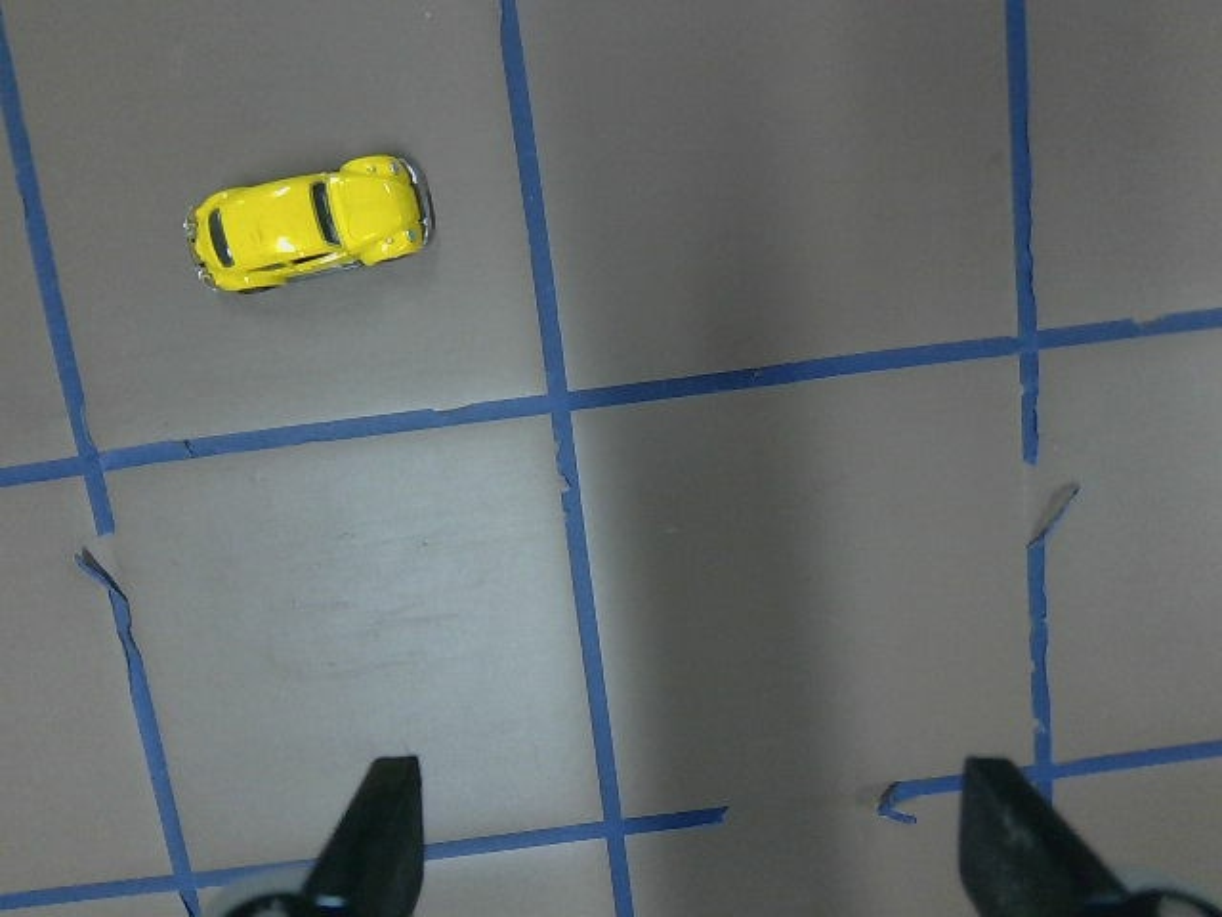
Question: Estimate the car seen at (260,237)'s real width, not how big it looks in the image. In cm, please. Digits only.
Answer: 4.4

Question: Length of the car seen at (260,237), in cm? Digits only.
Answer: 11.4

Question: How far from the camera would you say the car seen at (260,237) is, in cm? Digits only.
Answer: 40.5

